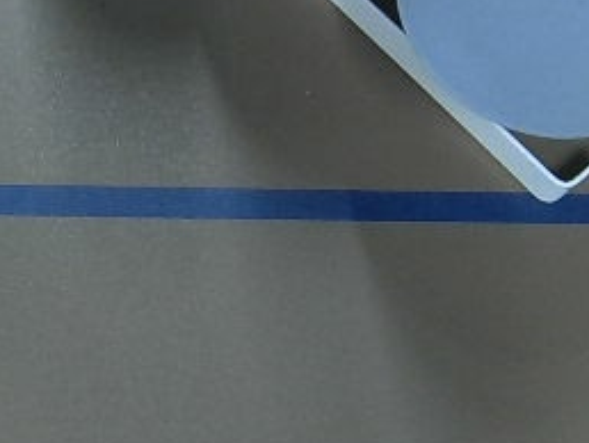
Work out how far pixel (482,149) is from the camera's viewpoint.
about 34.9 cm

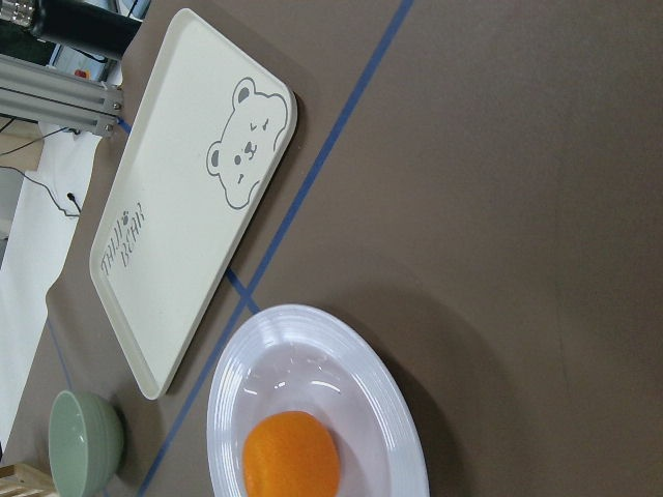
Work out how far pixel (542,69) is from the camera's viewpoint.
about 26.9 cm

